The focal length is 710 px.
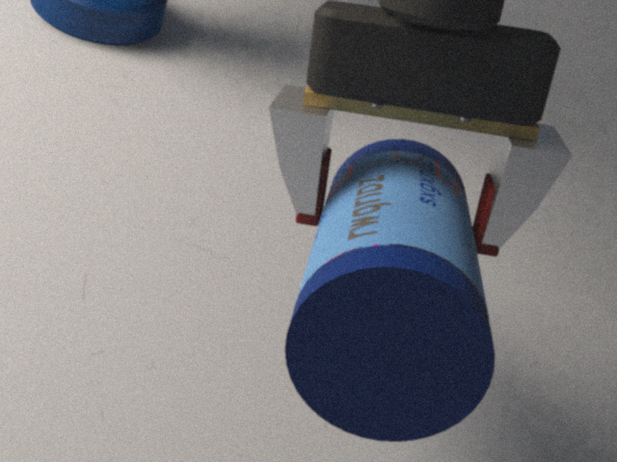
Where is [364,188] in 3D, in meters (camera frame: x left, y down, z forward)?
(-0.022, -0.017, 0.275)

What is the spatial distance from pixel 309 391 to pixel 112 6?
0.413 metres

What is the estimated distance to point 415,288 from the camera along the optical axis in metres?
0.211

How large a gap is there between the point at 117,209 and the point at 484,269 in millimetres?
260

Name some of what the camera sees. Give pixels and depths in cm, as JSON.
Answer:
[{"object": "bottle", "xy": [392, 299], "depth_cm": 21.4}]

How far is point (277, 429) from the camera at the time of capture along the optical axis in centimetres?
35.9

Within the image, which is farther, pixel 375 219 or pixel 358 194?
pixel 358 194

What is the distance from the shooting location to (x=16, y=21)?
549 mm

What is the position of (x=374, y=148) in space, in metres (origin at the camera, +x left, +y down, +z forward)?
(-0.030, -0.037, 0.319)

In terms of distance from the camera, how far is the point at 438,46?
10.11 inches

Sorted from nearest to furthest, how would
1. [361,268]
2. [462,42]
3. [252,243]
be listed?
[361,268] < [462,42] < [252,243]

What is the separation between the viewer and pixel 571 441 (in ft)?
1.369

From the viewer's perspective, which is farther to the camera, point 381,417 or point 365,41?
point 365,41

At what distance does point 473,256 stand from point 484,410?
0.193m

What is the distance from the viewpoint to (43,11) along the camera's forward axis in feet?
1.810

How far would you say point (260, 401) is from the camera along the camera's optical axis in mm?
368

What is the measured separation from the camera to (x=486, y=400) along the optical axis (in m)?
0.419

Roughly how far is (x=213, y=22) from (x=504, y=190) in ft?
1.464
